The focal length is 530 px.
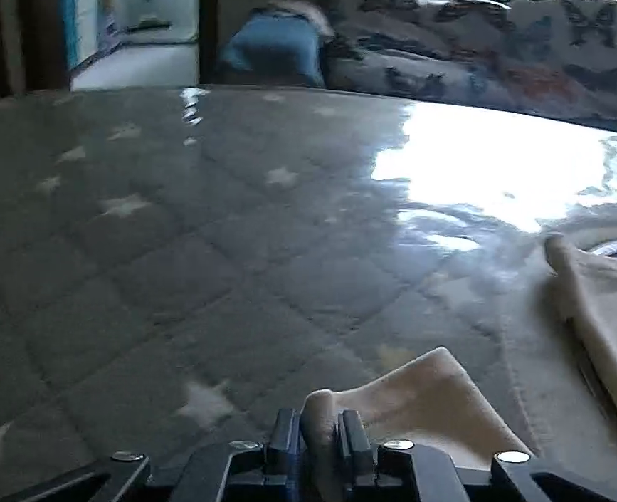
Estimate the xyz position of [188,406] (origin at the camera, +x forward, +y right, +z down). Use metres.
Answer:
(0.188, -0.045, 0.058)

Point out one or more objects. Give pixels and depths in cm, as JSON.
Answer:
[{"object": "grey quilted cover", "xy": [143, 263], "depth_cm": 25.8}]

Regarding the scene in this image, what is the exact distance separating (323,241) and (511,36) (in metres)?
1.58

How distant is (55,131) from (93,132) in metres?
0.04

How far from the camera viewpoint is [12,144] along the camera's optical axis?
379 mm

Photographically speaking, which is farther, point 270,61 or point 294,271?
point 270,61

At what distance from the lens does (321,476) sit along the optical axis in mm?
140

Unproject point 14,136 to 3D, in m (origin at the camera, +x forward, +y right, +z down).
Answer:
(0.394, -0.250, -0.102)

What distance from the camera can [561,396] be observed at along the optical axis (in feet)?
0.66

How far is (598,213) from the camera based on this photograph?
0.34 metres

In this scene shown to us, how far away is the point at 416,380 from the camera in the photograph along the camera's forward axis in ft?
0.58

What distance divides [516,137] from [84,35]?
118.16 inches

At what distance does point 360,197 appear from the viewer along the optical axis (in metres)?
0.32

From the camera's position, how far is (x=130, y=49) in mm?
3151

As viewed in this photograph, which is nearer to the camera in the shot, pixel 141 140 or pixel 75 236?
pixel 75 236

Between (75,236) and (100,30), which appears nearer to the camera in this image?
(75,236)

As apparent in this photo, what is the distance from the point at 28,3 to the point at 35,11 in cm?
5.0

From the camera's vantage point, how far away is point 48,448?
0.17 m
